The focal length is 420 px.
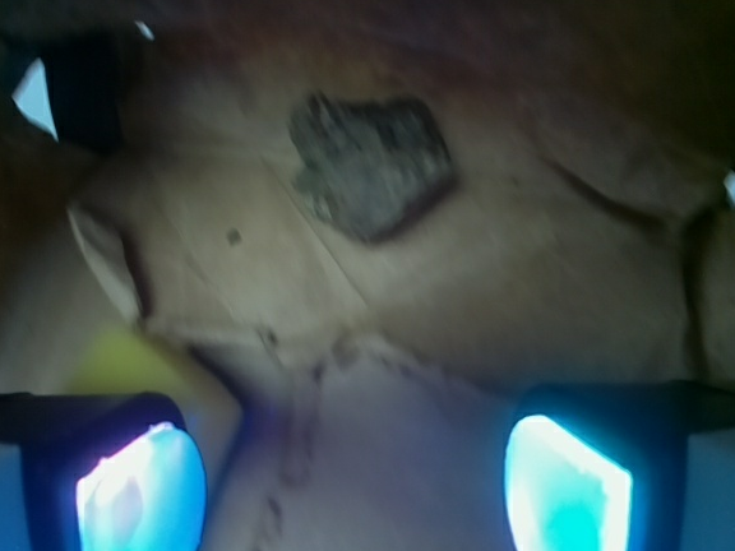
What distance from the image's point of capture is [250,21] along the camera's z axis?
0.096 meters

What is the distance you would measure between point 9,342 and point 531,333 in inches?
5.05

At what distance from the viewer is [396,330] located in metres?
0.098

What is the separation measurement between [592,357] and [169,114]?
0.120 meters

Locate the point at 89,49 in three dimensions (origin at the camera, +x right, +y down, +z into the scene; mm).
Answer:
(-68, -56, 94)

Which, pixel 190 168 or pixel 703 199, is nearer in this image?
pixel 703 199

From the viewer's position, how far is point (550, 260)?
4.08 inches

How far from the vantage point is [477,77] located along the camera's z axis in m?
0.101

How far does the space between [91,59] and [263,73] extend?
43 mm

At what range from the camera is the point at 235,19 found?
0.094 metres

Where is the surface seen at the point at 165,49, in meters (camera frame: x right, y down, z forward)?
(-0.050, -0.056, 0.098)

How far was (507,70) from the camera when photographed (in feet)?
0.320

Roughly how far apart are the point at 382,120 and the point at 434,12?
0.026 m

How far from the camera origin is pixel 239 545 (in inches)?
3.34

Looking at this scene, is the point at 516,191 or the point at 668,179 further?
the point at 516,191

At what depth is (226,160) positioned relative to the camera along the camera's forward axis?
0.111 m

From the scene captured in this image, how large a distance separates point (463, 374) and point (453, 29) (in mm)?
76

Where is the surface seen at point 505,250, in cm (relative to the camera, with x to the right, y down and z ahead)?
(3.4, -0.6, 10.5)

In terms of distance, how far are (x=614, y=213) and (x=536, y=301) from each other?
0.102 ft

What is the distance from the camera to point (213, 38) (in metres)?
0.100
